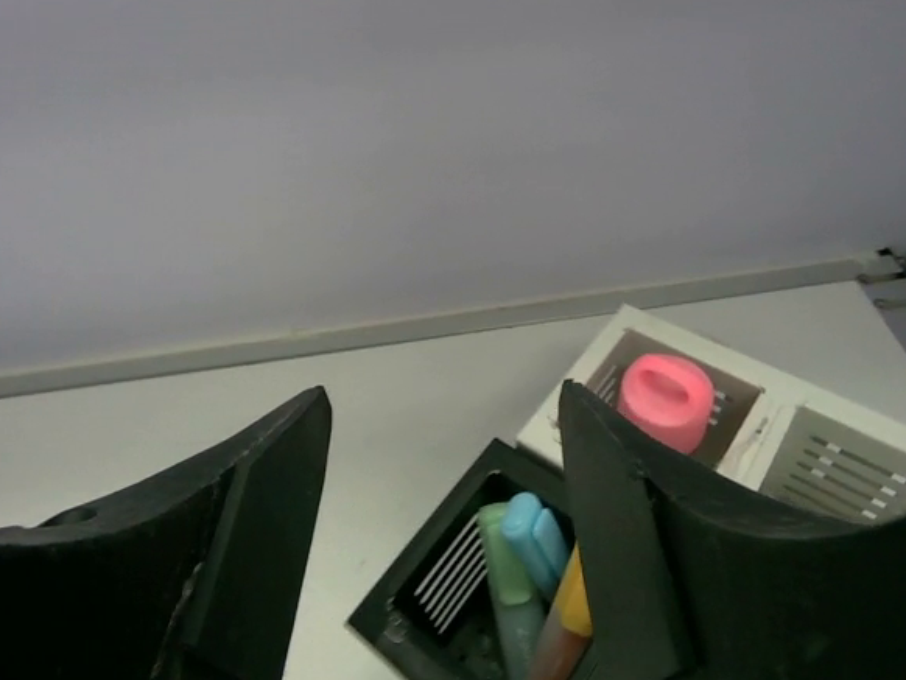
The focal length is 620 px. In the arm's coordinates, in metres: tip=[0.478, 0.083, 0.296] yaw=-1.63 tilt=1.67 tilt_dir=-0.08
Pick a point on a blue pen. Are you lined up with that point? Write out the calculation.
Blue pen: pixel (530, 526)
Going straight down, the gripper lands at: (512, 630)
Error right in the picture ≈ 0.013 m
Error up in the picture ≈ 0.030 m
Picture right, in the arm's axes = (cos(yaw), sin(yaw)) = (cos(-1.63), sin(-1.63)) = (-0.059, -0.998)
Picture up, in the arm's axes = (-sin(yaw), cos(yaw)) = (0.998, -0.059)
Move = error right * picture right + error up * picture up = 0.013 * (-0.059, -0.998) + 0.030 * (0.998, -0.059) = (0.029, -0.015) m
Goal = tip + move = (0.478, 0.083) + (0.029, -0.015) = (0.507, 0.068) m
Distance to move = sqrt(0.029^2 + (-0.015)^2) = 0.033 m
Lined up (within 0.02 m)? 0.033 >= 0.02, so no
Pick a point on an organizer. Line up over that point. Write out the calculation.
Organizer: pixel (790, 439)
Going straight down, the gripper lands at: (512, 630)
Error right in the picture ≈ 0.142 m
Error up in the picture ≈ 0.078 m
Picture right, in the arm's axes = (cos(yaw), sin(yaw)) = (cos(-1.63), sin(-1.63)) = (-0.059, -0.998)
Picture up, in the arm's axes = (-sin(yaw), cos(yaw)) = (0.998, -0.059)
Move = error right * picture right + error up * picture up = 0.142 * (-0.059, -0.998) + 0.078 * (0.998, -0.059) = (0.069, -0.146) m
Goal = tip + move = (0.478, 0.083) + (0.069, -0.146) = (0.547, -0.063) m
Distance to move = sqrt(0.069^2 + (-0.146)^2) = 0.161 m
Lined up already (within 0.02 m)? 0.161 >= 0.02, so no
